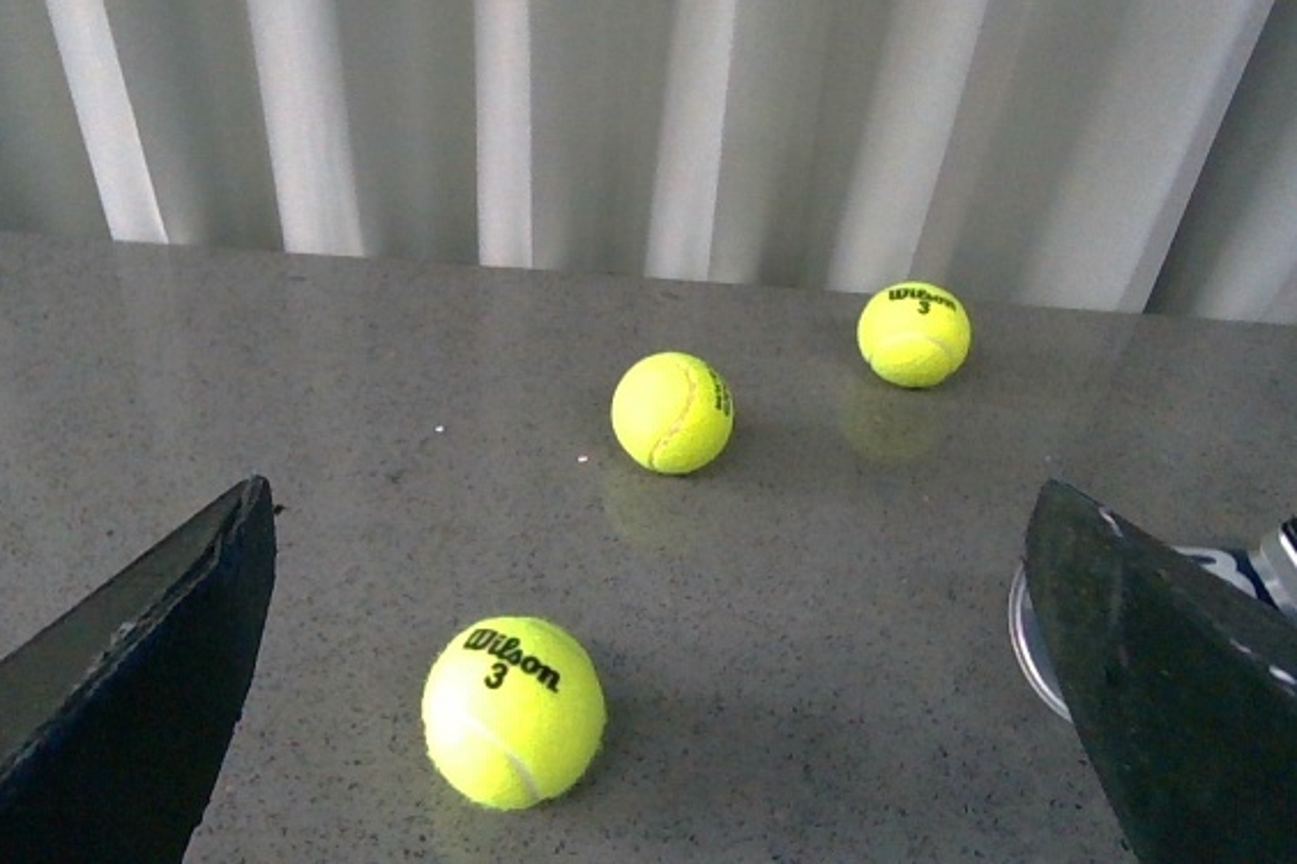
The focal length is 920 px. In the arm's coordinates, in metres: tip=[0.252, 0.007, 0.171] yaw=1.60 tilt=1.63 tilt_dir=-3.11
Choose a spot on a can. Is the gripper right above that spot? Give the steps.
Can: pixel (1263, 570)
Where the gripper would land: below the image
Offset right in the image ≈ 0.265 m
Offset up in the image ≈ 0.188 m
Image right, in the arm's axes = (cos(yaw), sin(yaw)) = (cos(1.60), sin(1.60)) = (-0.029, 1.000)
Image up, in the arm's axes = (-sin(yaw), cos(yaw)) = (-1.000, -0.029)
Move = offset right × image right + offset up × image up = 0.265 × (-0.029, 1.000) + 0.188 × (-1.000, -0.029) = (-0.196, 0.260) m
Target = tip + move = (0.252, 0.007) + (-0.196, 0.260) = (0.056, 0.267) m
Distance to move = √((-0.196)² + 0.260²) = 0.326 m
Lined up (within 0.02 m)? 0.326 ≥ 0.02, so no
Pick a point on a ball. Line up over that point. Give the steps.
Ball: pixel (510, 701)
Where the gripper would land: below the image
Offset right in the image ≈ -0.022 m
Offset up in the image ≈ 0.149 m
Image right, in the arm's axes = (cos(yaw), sin(yaw)) = (cos(1.60), sin(1.60)) = (-0.029, 1.000)
Image up, in the arm's axes = (-sin(yaw), cos(yaw)) = (-1.000, -0.029)
Move = offset right × image right + offset up × image up = -0.022 × (-0.029, 1.000) + 0.149 × (-1.000, -0.029) = (-0.148, -0.026) m
Target = tip + move = (0.252, 0.007) + (-0.148, -0.026) = (0.104, -0.019) m
Distance to move = √((-0.148)² + (-0.026)²) = 0.150 m
Lined up already (within 0.02 m)? 0.150 ≥ 0.02, so no
